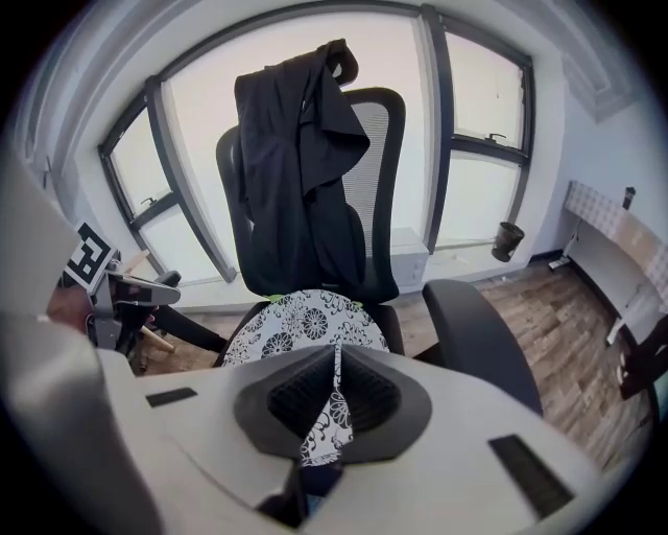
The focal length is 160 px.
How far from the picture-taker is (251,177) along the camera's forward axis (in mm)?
322

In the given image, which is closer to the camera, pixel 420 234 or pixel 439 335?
pixel 439 335

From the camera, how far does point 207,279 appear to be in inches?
50.20

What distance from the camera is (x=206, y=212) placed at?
921 mm

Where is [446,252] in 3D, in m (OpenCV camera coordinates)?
(0.853, -0.116, 1.074)

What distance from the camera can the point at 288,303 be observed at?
0.44 metres

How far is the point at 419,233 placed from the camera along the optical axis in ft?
3.40

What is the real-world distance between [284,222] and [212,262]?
114.8 cm

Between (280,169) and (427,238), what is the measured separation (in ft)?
3.44

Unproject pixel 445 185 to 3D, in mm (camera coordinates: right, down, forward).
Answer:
(663, -497, 782)

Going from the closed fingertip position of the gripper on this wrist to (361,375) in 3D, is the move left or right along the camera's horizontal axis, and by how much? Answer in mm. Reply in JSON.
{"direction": "right", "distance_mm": 22}

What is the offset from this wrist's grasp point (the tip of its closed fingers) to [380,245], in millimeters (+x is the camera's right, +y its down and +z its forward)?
(108, -103, 241)

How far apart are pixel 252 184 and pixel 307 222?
0.555ft

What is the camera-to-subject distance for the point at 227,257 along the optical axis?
3.842 feet

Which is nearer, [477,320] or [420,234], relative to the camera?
[477,320]

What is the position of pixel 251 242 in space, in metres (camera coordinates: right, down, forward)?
(-0.240, -0.069, 0.414)

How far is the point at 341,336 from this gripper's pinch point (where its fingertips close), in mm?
273

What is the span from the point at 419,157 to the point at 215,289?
5.885 ft

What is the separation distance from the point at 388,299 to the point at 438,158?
0.87 m

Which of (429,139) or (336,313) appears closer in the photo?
(336,313)

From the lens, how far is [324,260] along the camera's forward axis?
374 mm

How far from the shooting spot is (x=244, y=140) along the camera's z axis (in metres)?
0.29

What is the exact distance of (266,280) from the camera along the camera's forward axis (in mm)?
459

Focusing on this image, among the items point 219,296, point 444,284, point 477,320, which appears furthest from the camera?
point 219,296

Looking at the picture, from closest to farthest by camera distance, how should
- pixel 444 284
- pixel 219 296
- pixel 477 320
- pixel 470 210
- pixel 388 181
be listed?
1. pixel 477 320
2. pixel 444 284
3. pixel 388 181
4. pixel 470 210
5. pixel 219 296

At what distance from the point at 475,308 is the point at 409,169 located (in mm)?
933

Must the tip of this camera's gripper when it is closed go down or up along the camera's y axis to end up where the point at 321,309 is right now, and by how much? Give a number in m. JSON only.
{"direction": "down", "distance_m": 0.057}
